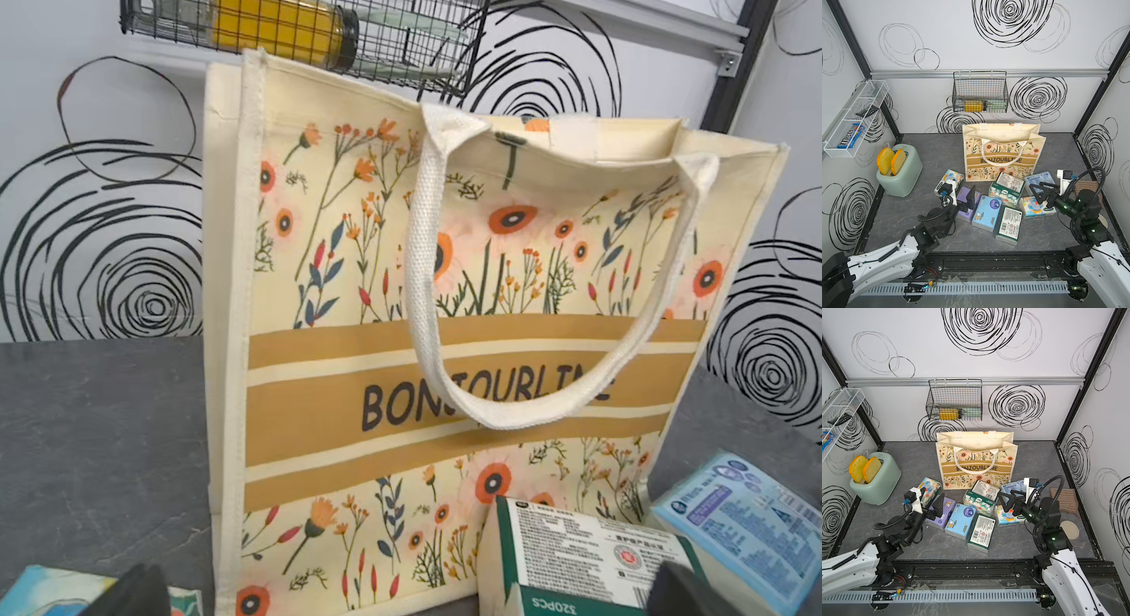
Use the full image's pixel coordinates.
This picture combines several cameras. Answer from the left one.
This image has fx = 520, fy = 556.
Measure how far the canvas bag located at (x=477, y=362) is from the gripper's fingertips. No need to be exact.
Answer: 0.26 m away.
